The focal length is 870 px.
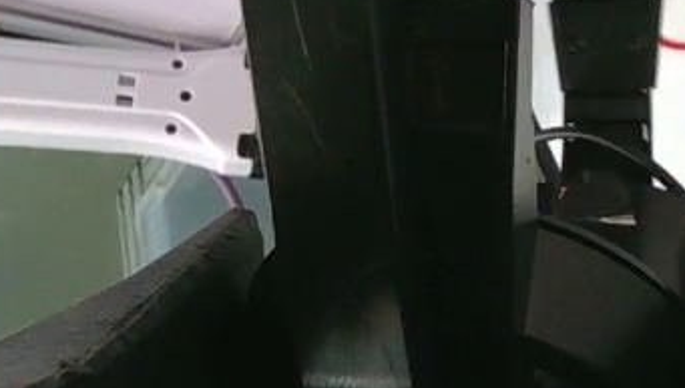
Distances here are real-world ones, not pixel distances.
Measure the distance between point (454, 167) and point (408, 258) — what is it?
0.035 ft

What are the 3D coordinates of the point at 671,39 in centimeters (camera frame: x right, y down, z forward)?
(17.1, -8.0, 42.6)

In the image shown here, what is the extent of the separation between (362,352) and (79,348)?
0.028 meters

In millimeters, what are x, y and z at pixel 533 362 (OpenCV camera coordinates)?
(22, 20, 100)

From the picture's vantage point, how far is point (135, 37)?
0.831 meters

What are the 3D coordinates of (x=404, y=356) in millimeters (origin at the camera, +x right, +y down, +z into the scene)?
(7, 17, 92)

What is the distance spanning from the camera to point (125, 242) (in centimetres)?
106.2

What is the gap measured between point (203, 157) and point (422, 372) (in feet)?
1.284

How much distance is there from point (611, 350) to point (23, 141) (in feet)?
1.363

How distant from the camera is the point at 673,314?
0.363 ft

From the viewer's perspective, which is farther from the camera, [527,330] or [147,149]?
[147,149]

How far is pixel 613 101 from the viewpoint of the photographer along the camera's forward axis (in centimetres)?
22.0

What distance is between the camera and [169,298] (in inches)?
4.25

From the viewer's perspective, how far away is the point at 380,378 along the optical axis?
94mm

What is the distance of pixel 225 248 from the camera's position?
12.8 centimetres

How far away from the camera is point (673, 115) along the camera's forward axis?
1.381 ft

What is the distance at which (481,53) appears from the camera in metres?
0.081

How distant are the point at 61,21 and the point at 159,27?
0.089 m

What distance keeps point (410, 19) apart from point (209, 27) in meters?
0.790
